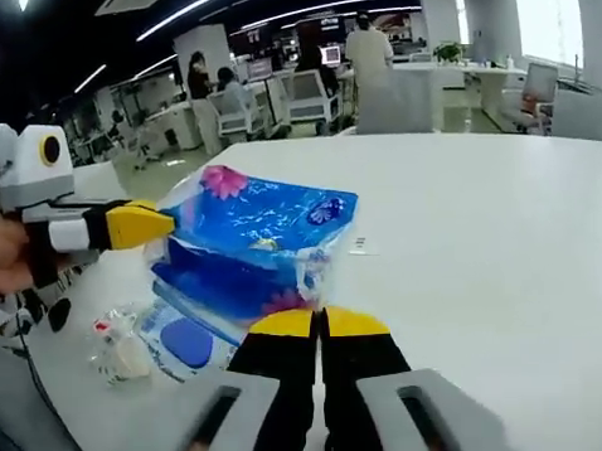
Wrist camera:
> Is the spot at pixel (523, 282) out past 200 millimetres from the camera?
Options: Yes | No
Yes
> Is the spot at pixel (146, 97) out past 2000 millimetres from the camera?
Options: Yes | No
Yes
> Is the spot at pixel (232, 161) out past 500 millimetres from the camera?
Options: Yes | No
Yes
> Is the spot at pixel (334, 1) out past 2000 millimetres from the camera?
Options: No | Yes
Yes
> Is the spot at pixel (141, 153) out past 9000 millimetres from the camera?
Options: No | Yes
No
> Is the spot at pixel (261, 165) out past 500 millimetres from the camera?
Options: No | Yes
Yes
